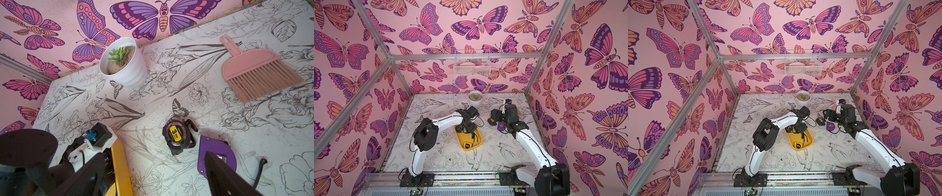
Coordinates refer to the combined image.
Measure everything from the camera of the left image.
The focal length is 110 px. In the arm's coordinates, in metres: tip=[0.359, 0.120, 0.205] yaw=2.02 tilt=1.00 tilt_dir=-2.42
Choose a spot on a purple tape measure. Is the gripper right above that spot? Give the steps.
Purple tape measure: pixel (212, 145)
Where the gripper would land: (187, 158)
Gap right in the picture: about 0.056 m
Gap up in the picture: about 0.023 m
Picture right, in the arm's axes = (cos(yaw), sin(yaw)) = (cos(2.02), sin(2.02)) = (-0.434, 0.901)
Picture up, in the arm's axes = (-sin(yaw), cos(yaw)) = (-0.901, -0.434)
Move = gap right * picture right + gap up * picture up = 0.056 * (-0.434, 0.901) + 0.023 * (-0.901, -0.434) = (-0.045, 0.040) m
Target = tip + move = (0.359, 0.120) + (-0.045, 0.040) = (0.314, 0.160) m
Distance to move = sqrt((-0.045)^2 + 0.040^2) = 0.060 m
Lined up (within 0.02 m)? 0.060 >= 0.02, so no
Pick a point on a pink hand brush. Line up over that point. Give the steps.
Pink hand brush: pixel (254, 71)
Where the gripper would land: (187, 158)
Gap right in the picture: about 0.180 m
Gap up in the picture: about 0.173 m
Picture right, in the arm's axes = (cos(yaw), sin(yaw)) = (cos(2.02), sin(2.02)) = (-0.434, 0.901)
Picture up, in the arm's axes = (-sin(yaw), cos(yaw)) = (-0.901, -0.434)
Move = gap right * picture right + gap up * picture up = 0.180 * (-0.434, 0.901) + 0.173 * (-0.901, -0.434) = (-0.234, 0.087) m
Target = tip + move = (0.359, 0.120) + (-0.234, 0.087) = (0.125, 0.207) m
Distance to move = sqrt((-0.234)^2 + 0.087^2) = 0.250 m
Lined up to begin with (within 0.02 m)? 0.250 >= 0.02, so no
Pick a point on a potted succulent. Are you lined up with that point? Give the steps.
Potted succulent: pixel (121, 59)
Where the gripper would land: (187, 158)
Gap right in the picture: about -0.140 m
Gap up in the picture: about 0.235 m
Picture right, in the arm's axes = (cos(yaw), sin(yaw)) = (cos(2.02), sin(2.02)) = (-0.434, 0.901)
Picture up, in the arm's axes = (-sin(yaw), cos(yaw)) = (-0.901, -0.434)
Move = gap right * picture right + gap up * picture up = -0.140 * (-0.434, 0.901) + 0.235 * (-0.901, -0.434) = (-0.151, -0.228) m
Target = tip + move = (0.359, 0.120) + (-0.151, -0.228) = (0.208, -0.108) m
Distance to move = sqrt((-0.151)^2 + (-0.228)^2) = 0.273 m
Lined up (within 0.02 m)? 0.273 >= 0.02, so no
